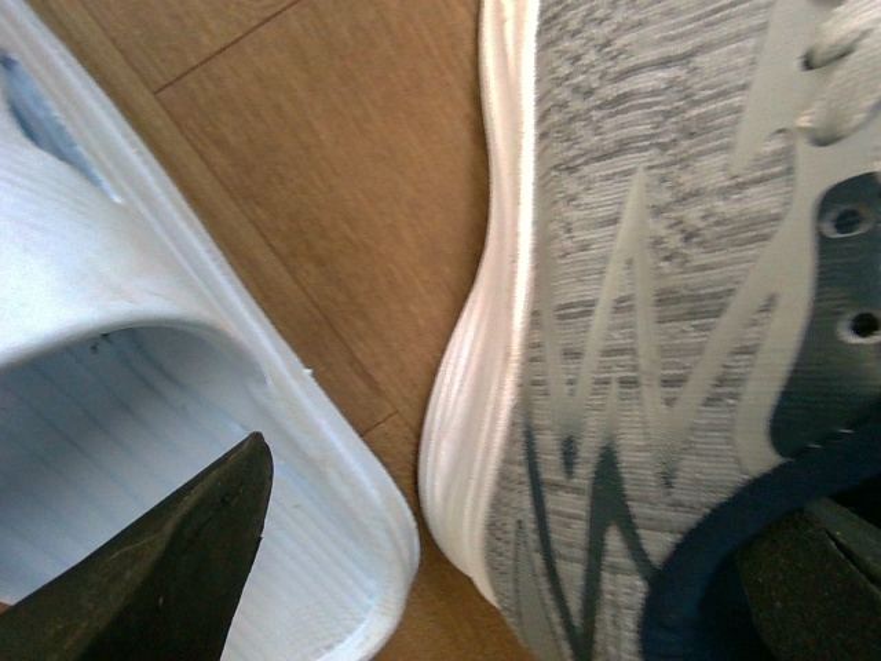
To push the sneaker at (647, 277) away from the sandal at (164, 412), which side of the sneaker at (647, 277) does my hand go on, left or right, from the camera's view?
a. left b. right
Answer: a
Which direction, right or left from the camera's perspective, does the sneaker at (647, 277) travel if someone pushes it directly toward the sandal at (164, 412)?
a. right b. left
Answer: b
